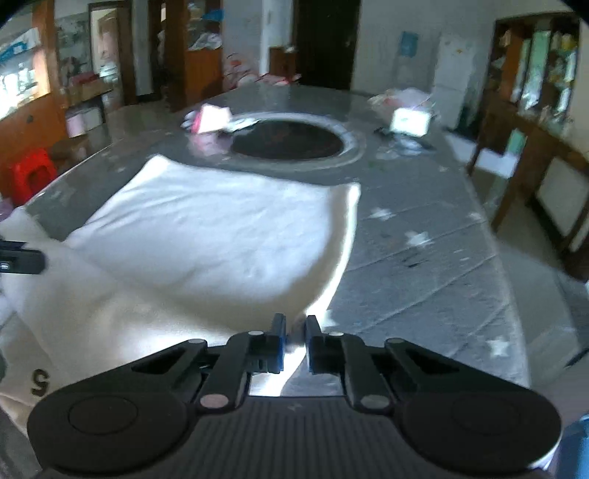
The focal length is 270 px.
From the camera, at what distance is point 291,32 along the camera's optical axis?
328.7cm

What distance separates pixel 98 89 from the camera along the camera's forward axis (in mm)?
2548

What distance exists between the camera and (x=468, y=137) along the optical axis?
10.184ft

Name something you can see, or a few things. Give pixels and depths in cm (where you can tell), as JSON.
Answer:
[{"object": "red stool", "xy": [30, 175]}, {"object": "garment", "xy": [221, 236], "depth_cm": 24.2}]

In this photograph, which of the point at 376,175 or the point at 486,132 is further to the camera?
the point at 486,132

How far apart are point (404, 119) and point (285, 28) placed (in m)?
4.11

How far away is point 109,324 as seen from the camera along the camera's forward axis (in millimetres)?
139

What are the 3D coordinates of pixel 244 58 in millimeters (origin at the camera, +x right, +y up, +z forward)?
(-666, 2636, 2943)

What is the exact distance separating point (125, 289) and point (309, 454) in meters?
0.17

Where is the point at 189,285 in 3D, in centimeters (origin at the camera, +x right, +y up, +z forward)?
(-8.1, -2.3, 19.9)

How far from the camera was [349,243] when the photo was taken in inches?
9.36

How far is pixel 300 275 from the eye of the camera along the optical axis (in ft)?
0.70

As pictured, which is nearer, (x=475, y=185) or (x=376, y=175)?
(x=376, y=175)

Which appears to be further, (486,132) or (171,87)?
(171,87)

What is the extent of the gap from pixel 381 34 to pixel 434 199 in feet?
13.95

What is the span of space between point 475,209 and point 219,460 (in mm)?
411

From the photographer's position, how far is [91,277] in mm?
166

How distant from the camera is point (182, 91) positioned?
2.70m
